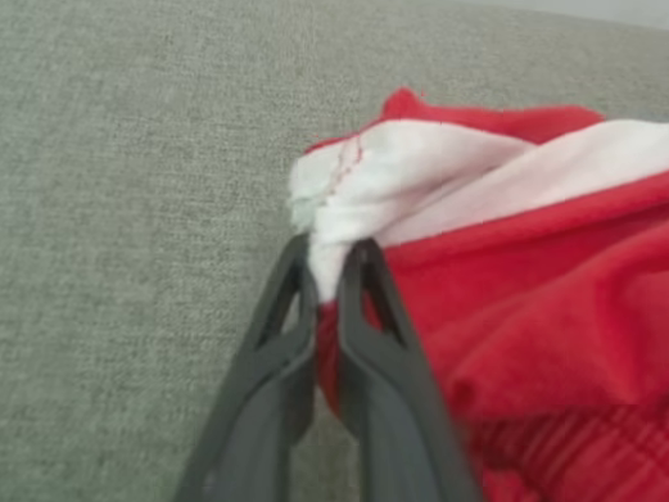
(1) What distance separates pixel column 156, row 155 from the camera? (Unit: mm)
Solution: Approximately 145 mm.
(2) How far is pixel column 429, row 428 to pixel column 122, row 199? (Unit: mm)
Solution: Approximately 91 mm.
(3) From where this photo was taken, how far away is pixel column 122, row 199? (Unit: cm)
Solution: Approximately 13.4 cm.
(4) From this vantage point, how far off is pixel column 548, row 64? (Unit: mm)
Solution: Approximately 218 mm.
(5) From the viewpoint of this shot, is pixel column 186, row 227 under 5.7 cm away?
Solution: No.
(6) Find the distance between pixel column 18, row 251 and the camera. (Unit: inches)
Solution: Approximately 4.7 in.
